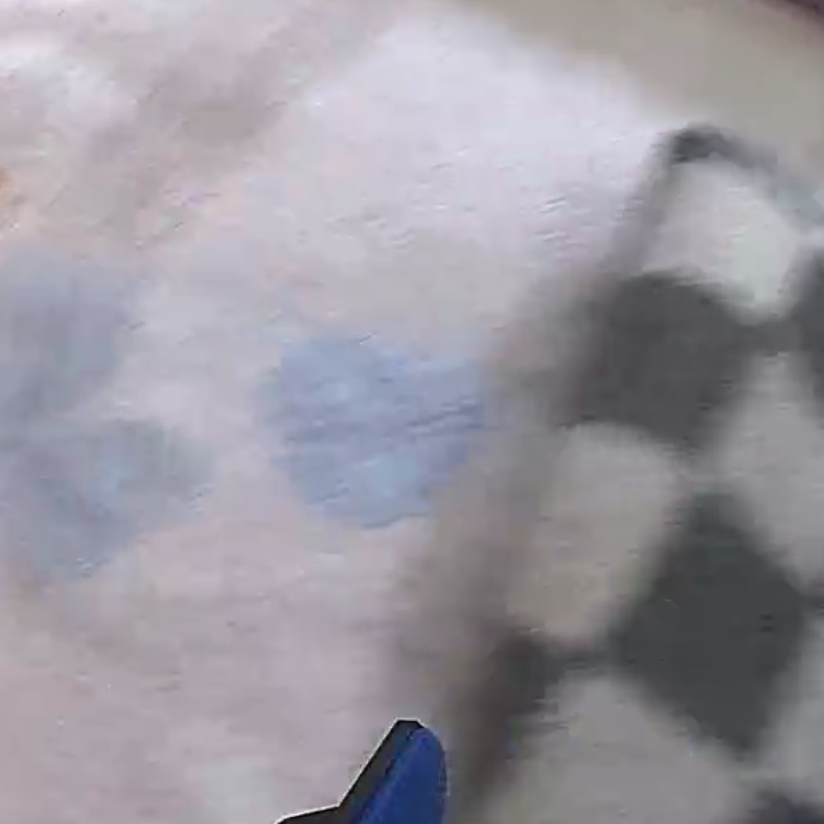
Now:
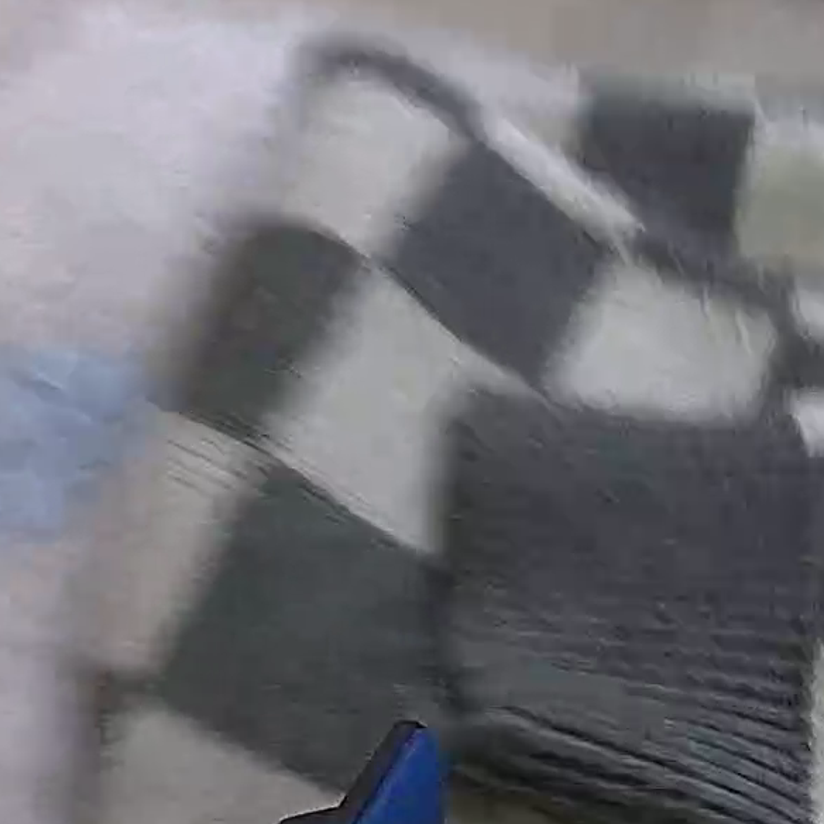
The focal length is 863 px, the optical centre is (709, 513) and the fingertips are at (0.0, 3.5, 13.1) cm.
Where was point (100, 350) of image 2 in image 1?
[446, 350]
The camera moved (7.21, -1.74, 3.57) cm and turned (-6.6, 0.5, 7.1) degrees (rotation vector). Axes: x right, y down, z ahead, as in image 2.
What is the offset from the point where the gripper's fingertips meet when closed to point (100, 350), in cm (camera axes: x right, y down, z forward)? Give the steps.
In image 1: (446, 350)
Lens distortion: too large to triangulate
Depth ≈ 16.9 cm
Right of the camera ≈ -14.8 cm
Down from the camera ≈ -4.0 cm
From the fingertips = (right, down, depth) − fingertips = (-14.8, -4.0, 16.9) − (0.0, 3.5, 13.1) = (-14.8, -7.5, 3.8) cm
Is that point where the fingertips would close? no
